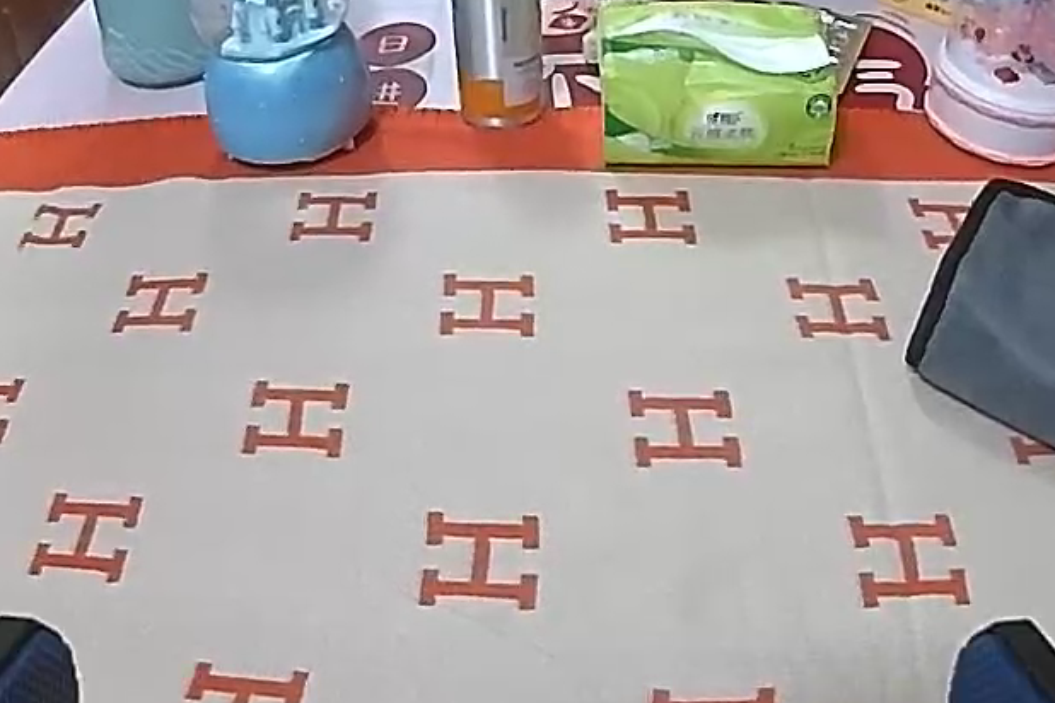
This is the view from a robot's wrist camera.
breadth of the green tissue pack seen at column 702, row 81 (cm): 13.4
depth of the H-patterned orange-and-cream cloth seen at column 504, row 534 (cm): 42.6
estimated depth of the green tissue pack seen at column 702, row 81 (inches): 22.1
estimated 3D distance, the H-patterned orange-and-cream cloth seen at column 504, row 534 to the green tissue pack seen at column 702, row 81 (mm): 281
